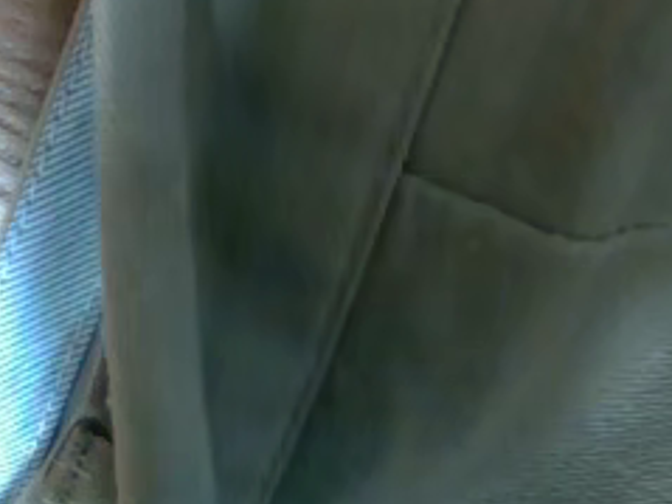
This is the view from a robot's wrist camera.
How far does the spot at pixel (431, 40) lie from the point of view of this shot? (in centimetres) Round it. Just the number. 12
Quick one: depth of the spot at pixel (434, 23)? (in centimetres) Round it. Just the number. 12
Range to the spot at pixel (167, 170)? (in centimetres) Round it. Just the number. 11
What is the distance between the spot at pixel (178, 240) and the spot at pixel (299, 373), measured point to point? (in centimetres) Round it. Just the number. 3
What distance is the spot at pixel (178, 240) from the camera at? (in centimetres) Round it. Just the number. 11
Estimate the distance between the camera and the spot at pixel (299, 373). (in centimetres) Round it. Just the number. 13
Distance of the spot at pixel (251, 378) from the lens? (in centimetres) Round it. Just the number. 13
